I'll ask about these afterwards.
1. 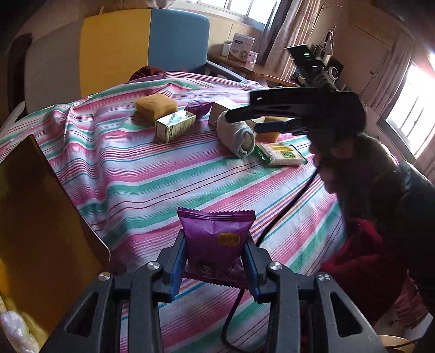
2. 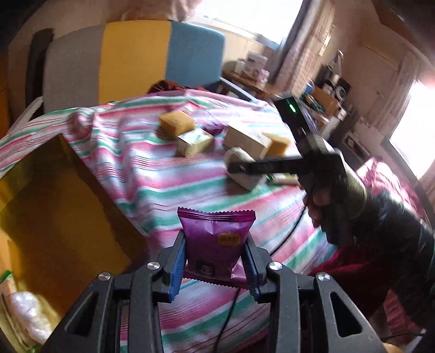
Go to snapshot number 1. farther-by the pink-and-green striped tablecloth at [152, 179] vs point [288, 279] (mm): 142
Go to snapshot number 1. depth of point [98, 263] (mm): 128
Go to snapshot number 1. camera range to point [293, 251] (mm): 187
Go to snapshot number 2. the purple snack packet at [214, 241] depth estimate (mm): 101
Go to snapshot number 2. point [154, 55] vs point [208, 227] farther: point [154, 55]
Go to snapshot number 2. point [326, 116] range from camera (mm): 1597
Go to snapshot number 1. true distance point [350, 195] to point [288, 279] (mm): 141
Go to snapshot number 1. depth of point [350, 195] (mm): 137
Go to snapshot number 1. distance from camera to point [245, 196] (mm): 225
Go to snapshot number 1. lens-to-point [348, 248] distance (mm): 198
